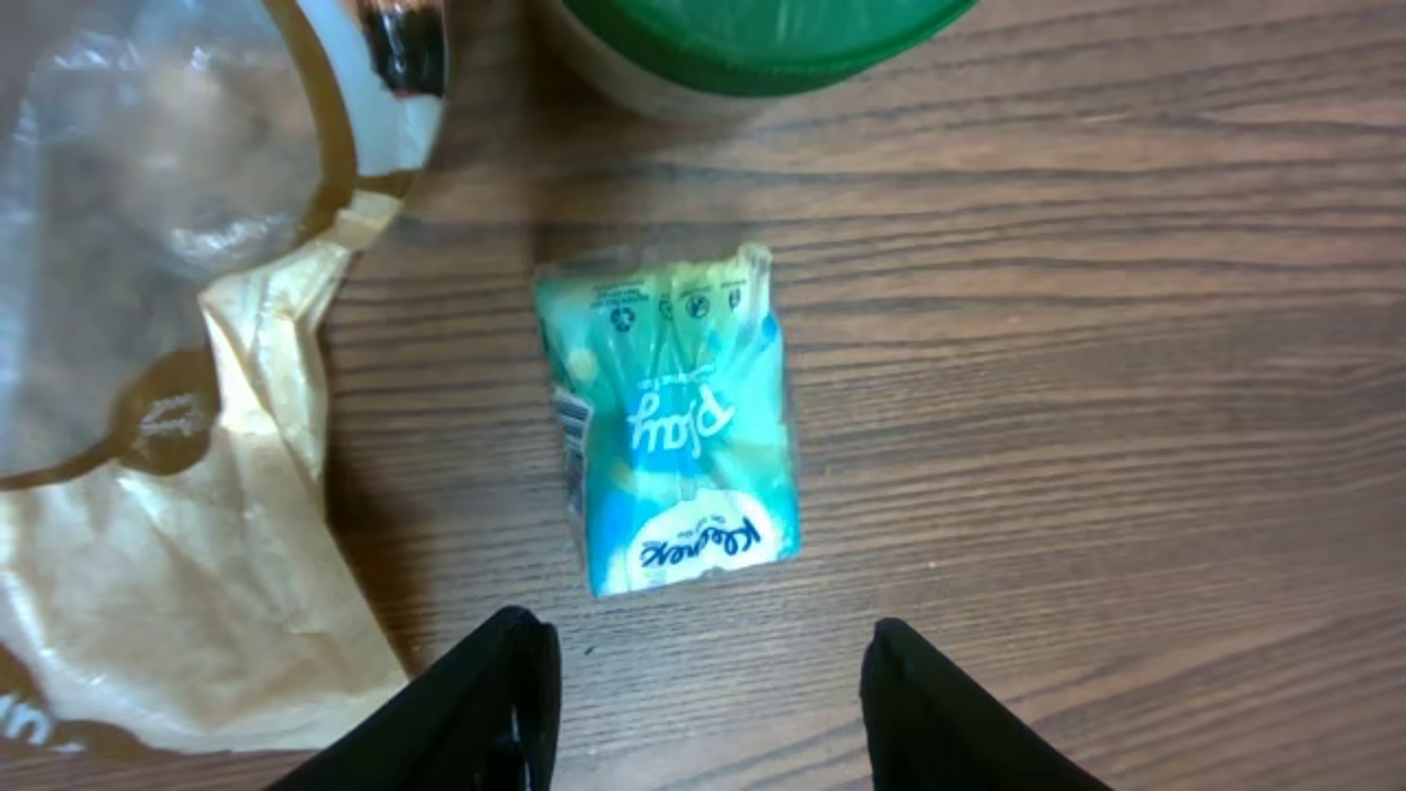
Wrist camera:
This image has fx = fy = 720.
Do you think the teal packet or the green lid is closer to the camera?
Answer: The green lid
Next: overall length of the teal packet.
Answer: About 7.0 centimetres
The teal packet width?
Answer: About 4.8 centimetres
